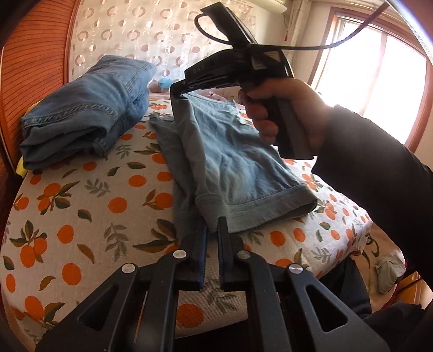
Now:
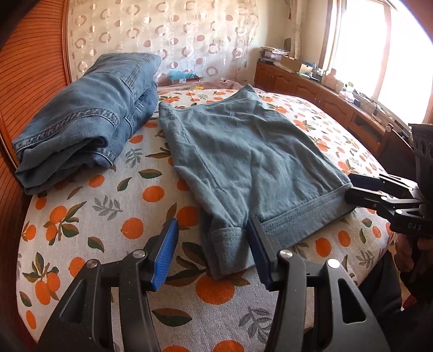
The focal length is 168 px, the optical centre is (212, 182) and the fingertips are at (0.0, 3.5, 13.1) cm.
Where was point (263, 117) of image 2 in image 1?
[239, 129]
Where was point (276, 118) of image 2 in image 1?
[250, 132]
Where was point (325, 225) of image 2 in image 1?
[281, 215]
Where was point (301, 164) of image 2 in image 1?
[265, 169]
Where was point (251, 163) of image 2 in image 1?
[221, 164]
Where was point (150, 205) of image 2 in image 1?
[134, 189]
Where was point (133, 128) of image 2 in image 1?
[125, 127]
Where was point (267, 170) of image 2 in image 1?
[233, 170]
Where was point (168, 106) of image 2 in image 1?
[156, 113]
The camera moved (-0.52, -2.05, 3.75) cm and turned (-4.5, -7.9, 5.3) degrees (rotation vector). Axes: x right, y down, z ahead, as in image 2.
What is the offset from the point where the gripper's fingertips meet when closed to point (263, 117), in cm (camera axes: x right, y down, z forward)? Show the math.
Match in image 1: (239, 129)
Lens distortion: small
With the camera's turn undone = (239, 129) rotated by (4.5, 7.9, -5.3) degrees = (259, 109)
Parallax in y = 109 − 117 = -8 px, too small to triangulate
Depth ≈ 25.0 cm
Right of the camera ≈ 8.3 cm
Down from the camera ≈ -10.6 cm
From the fingertips = (right, down, depth) − fingertips = (8.3, -10.6, 25.0) − (0.0, 3.5, 13.1) = (8.3, -14.1, 11.9) cm
Between the fingers? no
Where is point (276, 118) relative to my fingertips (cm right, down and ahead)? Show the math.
Match in image 1: (250, 132)
Lens distortion: too large to triangulate
Depth ≈ 24.1 cm
Right of the camera ≈ 10.3 cm
Down from the camera ≈ -10.1 cm
From the fingertips = (right, down, depth) − fingertips = (10.3, -10.1, 24.1) − (0.0, 3.5, 13.1) = (10.3, -13.6, 11.0) cm
Between the fingers? no
